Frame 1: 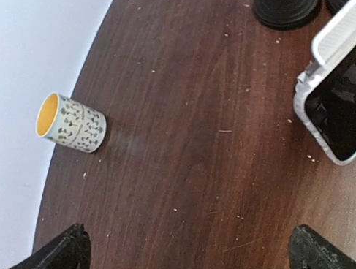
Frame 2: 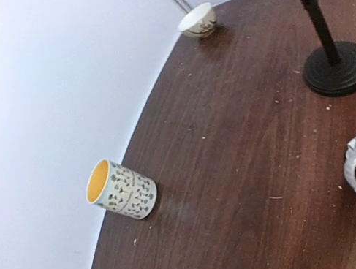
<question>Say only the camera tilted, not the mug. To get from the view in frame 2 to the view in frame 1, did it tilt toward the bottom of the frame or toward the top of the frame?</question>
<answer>Toward the bottom of the frame.</answer>
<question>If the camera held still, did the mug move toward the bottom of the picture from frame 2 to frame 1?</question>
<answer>No.</answer>
